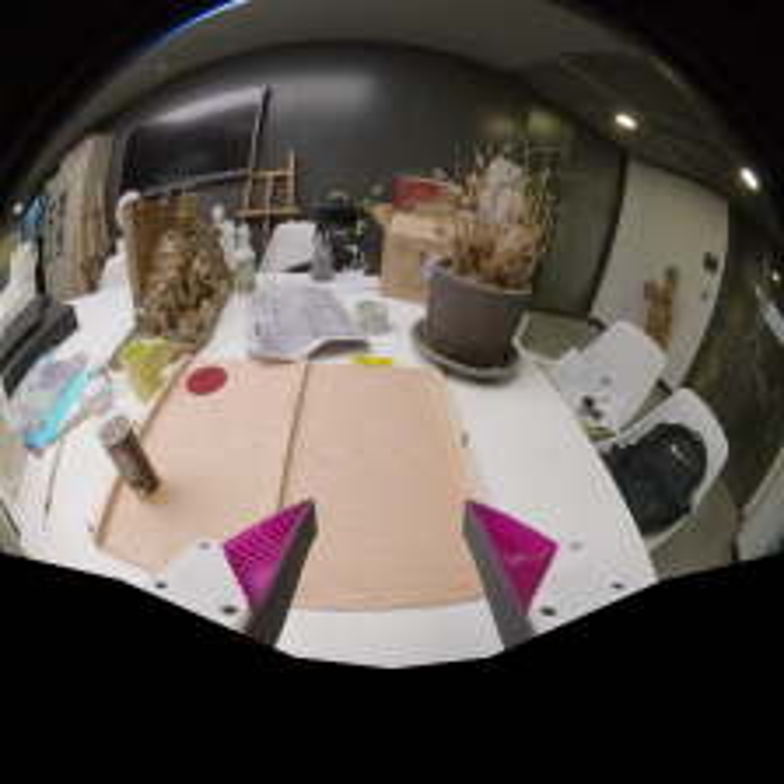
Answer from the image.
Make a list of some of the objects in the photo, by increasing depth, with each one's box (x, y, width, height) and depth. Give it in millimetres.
- wooden board: [94, 360, 210, 214], 389 mm
- yellow-green mug: [119, 340, 53, 62], 418 mm
- wooden board: [284, 364, 199, 245], 454 mm
- red round disc: [186, 368, 42, 28], 522 mm
- bronze figurine sculpture: [136, 192, 98, 165], 659 mm
- cardboard box: [378, 214, 74, 90], 823 mm
- clear plastic bottle: [312, 231, 20, 49], 937 mm
- white chair: [581, 322, 84, 105], 1100 mm
- white chair: [259, 220, 56, 53], 1667 mm
- wooden easel: [238, 150, 63, 98], 1972 mm

